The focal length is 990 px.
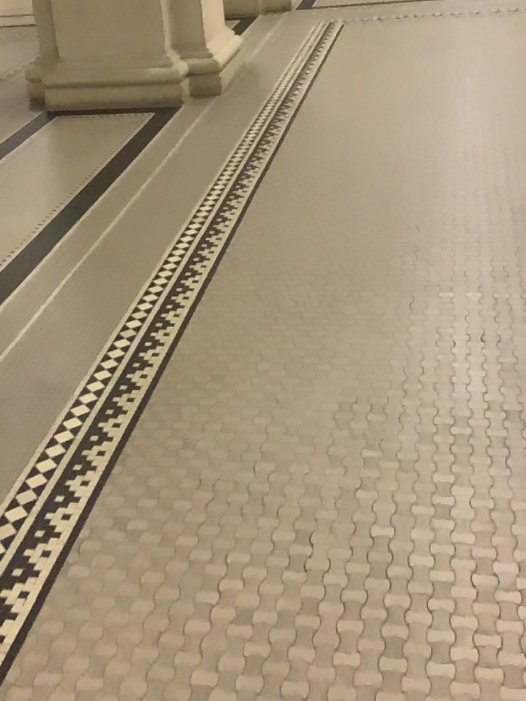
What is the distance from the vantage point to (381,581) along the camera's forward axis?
1.98m

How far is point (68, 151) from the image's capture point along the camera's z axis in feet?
15.6

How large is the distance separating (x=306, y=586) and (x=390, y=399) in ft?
2.32

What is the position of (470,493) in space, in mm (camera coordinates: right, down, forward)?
(441, 303, 2198)

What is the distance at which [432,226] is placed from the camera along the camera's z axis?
11.6 feet

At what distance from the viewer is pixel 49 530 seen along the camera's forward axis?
7.12 ft

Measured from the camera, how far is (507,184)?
3833mm

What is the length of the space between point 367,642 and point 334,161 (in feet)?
8.99

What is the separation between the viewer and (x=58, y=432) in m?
2.52

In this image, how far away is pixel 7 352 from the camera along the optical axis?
9.56 ft

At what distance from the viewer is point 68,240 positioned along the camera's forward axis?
146 inches

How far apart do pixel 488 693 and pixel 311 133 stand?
331 cm

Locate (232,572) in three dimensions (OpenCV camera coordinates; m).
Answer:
(-0.06, 0.44, 2.02)

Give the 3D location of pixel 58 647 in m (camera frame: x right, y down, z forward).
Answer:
(-0.38, 0.55, 1.87)

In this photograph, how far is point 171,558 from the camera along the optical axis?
6.80 ft

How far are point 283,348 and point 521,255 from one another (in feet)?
3.08
